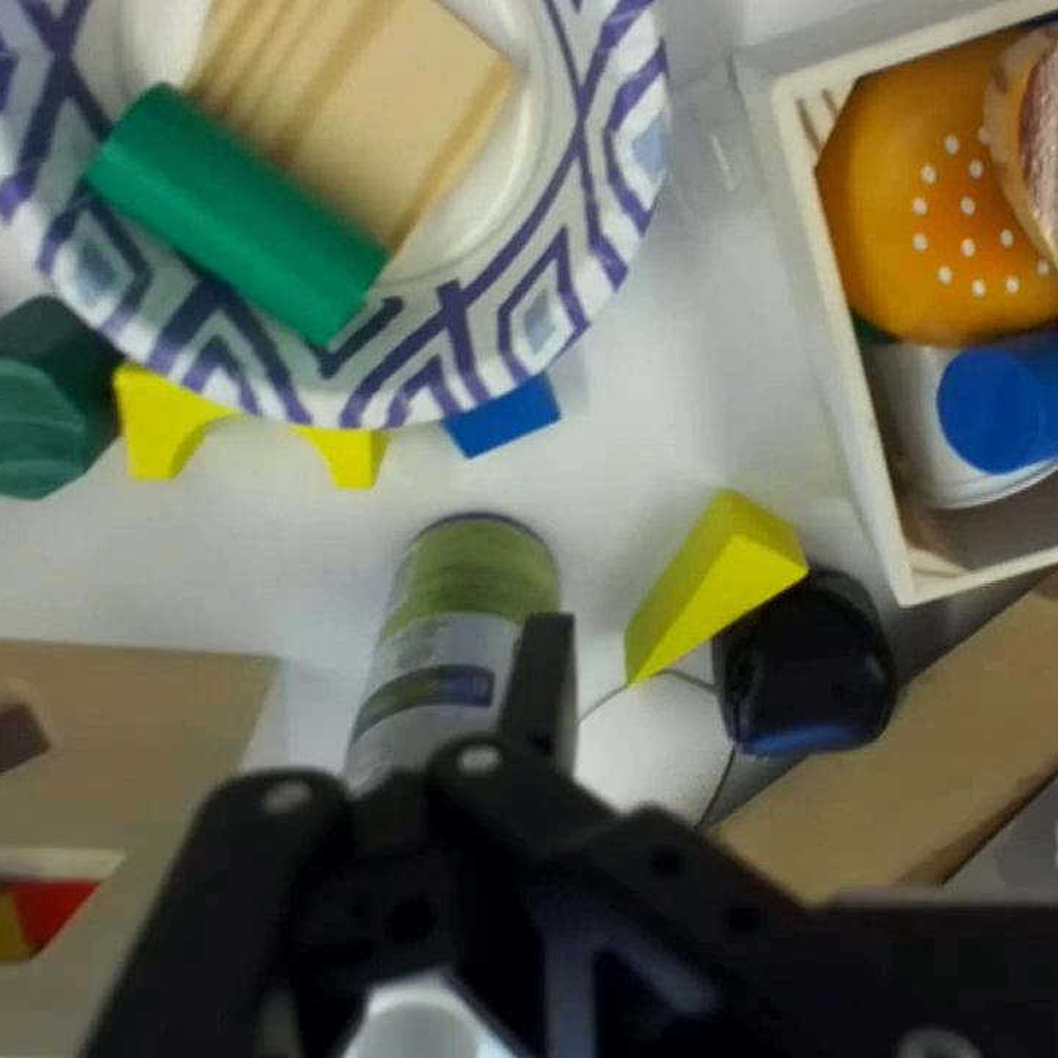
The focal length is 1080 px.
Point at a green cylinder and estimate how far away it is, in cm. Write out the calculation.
Location: (235, 215)
Edges: (200, 267), (277, 166)
Span in pixels = sqrt((277 - 200)^2 + (267 - 166)^2) = 127 px
Actual span: about 2.9 cm
Distance from the camera = focal length * actual span / span in pixels = 1080 * 2.9 / 127 = 24.7 cm
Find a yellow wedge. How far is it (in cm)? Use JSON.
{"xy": [719, 581], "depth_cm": 29.2}
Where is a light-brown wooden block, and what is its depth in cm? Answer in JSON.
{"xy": [372, 105], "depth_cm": 25.5}
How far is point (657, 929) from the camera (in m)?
0.08
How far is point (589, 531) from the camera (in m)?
0.32
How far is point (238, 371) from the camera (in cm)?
25.4
